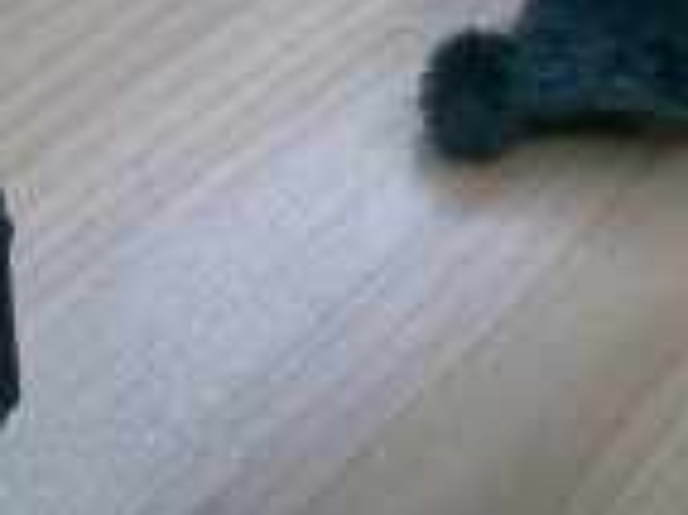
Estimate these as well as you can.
Range to the spot at pixel (449,406) in centimeters? Answer: The depth is 13.2 centimetres.
Which has the lower depth value, the spot at pixel (449,358) or the spot at pixel (257,31)? Answer: Should be the spot at pixel (449,358).
How far is the spot at pixel (84,281) from me, looking through this camera in centimeters? Answer: The camera is 14.0 centimetres from the spot at pixel (84,281).
